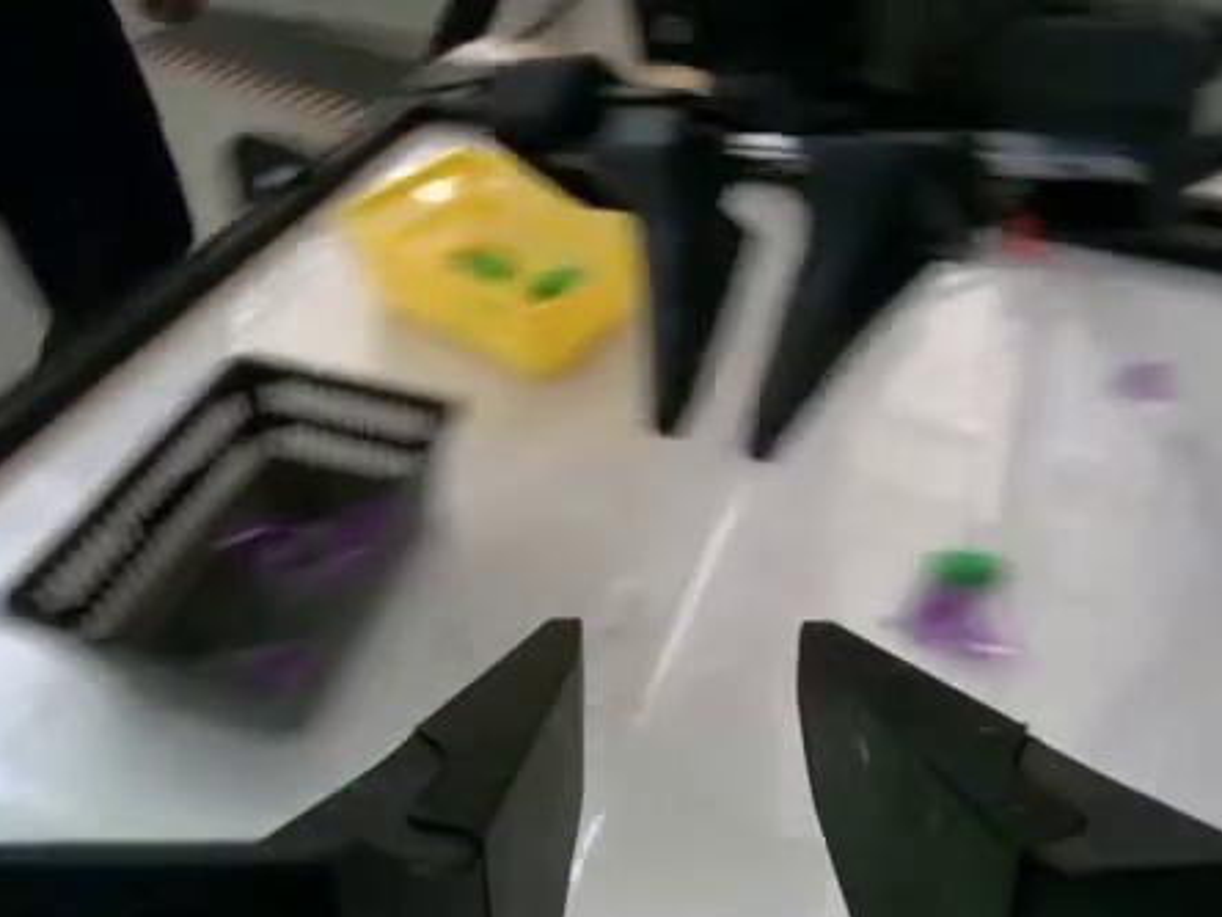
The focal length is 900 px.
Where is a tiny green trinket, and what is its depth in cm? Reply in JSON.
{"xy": [964, 568], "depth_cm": 39.0}
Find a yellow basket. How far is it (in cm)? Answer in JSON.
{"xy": [529, 307], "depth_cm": 43.4}
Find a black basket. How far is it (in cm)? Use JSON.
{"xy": [216, 574], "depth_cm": 37.7}
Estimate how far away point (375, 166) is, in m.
0.640
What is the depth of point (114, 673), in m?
0.345
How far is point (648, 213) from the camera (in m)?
0.239
